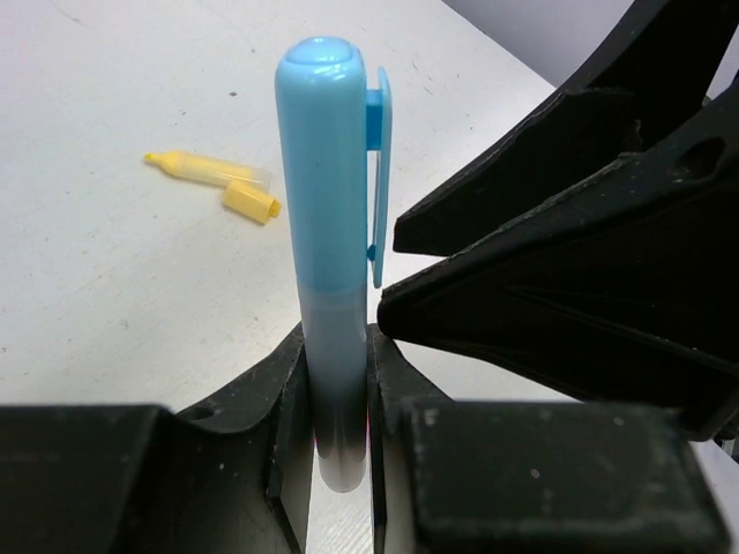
Judging by the image, how wide do you think the yellow marker located at [252, 202] is? Reply in plain English.

Around 0.024 m across.

Roughly how far is the light blue marker located at [335, 120] from the yellow marker located at [252, 202] in the actual scene? Reply in plain English.

They're about 0.316 m apart.

Need depth of the light blue marker located at [335, 120] from the camera. Reply in plain English.

I'd say 0.067 m.

Length of the yellow marker located at [252, 202] (longest side)? Reply in plain English.

I'd put the yellow marker located at [252, 202] at 0.046 m.

